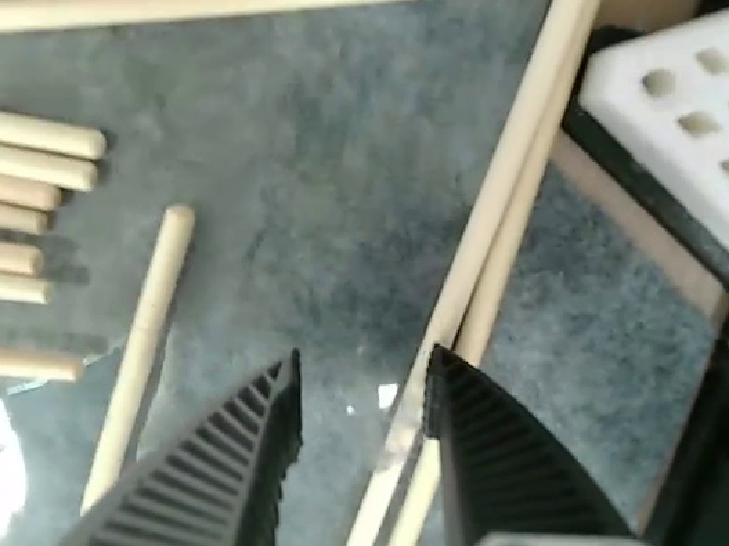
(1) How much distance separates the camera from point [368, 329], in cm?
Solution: Maybe 13.2 cm.
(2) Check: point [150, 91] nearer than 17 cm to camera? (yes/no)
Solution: Yes.
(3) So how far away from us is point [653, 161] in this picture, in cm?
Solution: Estimated at 11.2 cm.
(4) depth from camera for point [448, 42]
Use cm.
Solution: About 11.6 cm from the camera.
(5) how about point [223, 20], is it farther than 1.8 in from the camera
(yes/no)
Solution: Yes.
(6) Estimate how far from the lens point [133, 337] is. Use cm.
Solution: That's 12.7 cm.
